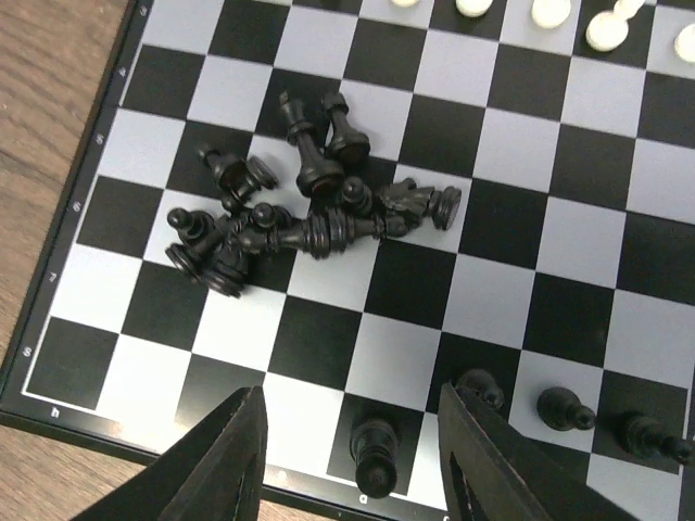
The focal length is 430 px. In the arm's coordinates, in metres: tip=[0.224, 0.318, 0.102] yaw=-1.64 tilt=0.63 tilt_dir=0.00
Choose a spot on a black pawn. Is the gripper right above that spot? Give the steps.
Black pawn: at (349, 145)
Where the gripper would land: (361, 384)
Offset right in the picture ≈ -0.004 m
Offset up in the picture ≈ 0.090 m
Picture right, in the arm's axes = (cos(yaw), sin(yaw)) = (cos(-1.64), sin(-1.64)) = (-0.069, -0.998)
Picture up, in the arm's axes = (-sin(yaw), cos(yaw)) = (0.998, -0.069)
Move = offset right * picture right + offset up * picture up = -0.004 * (-0.069, -0.998) + 0.090 * (0.998, -0.069) = (0.090, -0.002) m
Target = tip + move = (0.224, 0.318) + (0.090, -0.002) = (0.314, 0.316) m
Length of the move = sqrt(0.090^2 + (-0.002)^2) = 0.090 m
Lined up (within 0.02 m)? 0.090 >= 0.02, so no
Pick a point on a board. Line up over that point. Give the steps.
Board: at (558, 281)
Where the gripper would land: (361, 384)
Offset right in the picture ≈ 0.078 m
Offset up in the picture ≈ 0.040 m
Picture right, in the arm's axes = (cos(yaw), sin(yaw)) = (cos(-1.64), sin(-1.64)) = (-0.069, -0.998)
Picture up, in the arm's axes = (-sin(yaw), cos(yaw)) = (0.998, -0.069)
Move = offset right * picture right + offset up * picture up = 0.078 * (-0.069, -0.998) + 0.040 * (0.998, -0.069) = (0.035, -0.081) m
Target = tip + move = (0.224, 0.318) + (0.035, -0.081) = (0.259, 0.237) m
Length of the move = sqrt(0.035^2 + (-0.081)^2) = 0.088 m
Lined up to begin with (within 0.02 m)? 0.088 >= 0.02, so no
